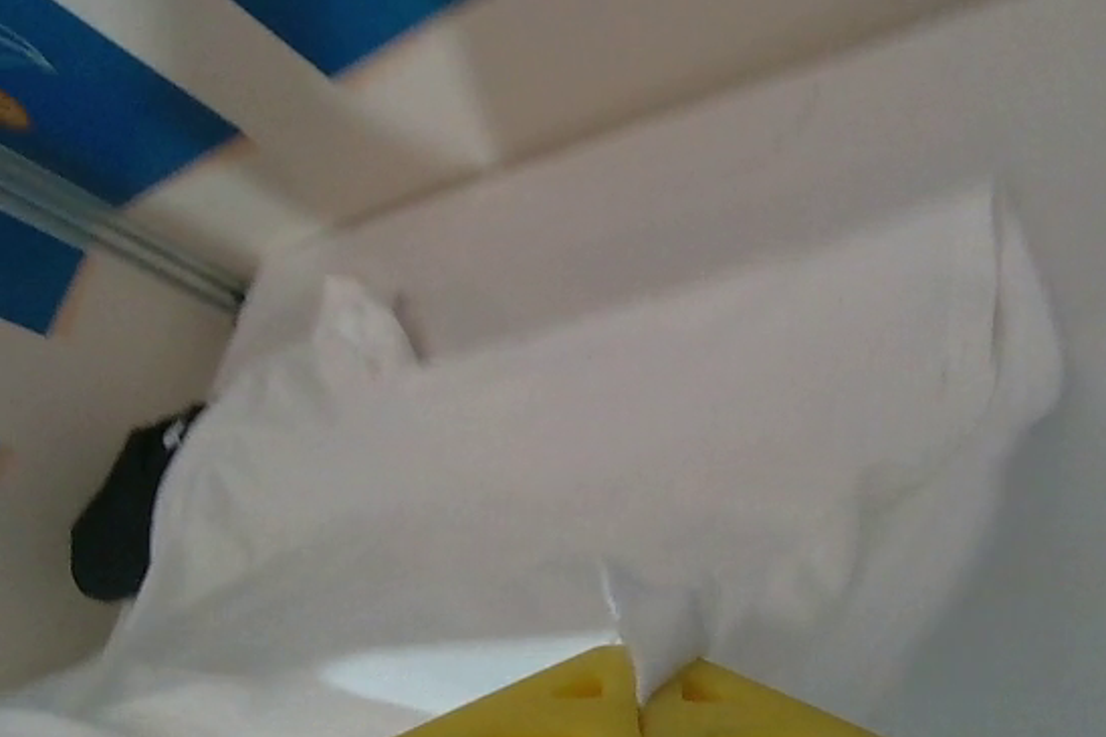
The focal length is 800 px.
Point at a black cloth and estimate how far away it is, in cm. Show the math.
Pixel: (112, 530)
Endpoints: (93, 598), (152, 424)
Size in the image = sqrt((152 - 93)^2 + (598 - 424)^2) = 184 px
Actual size: about 16.2 cm
Distance from the camera = focal length * actual size / size in the image = 800 * 16.2 / 184 = 70.4 cm
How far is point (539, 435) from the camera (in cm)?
48.9
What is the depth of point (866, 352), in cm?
38.0
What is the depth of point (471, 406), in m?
0.541
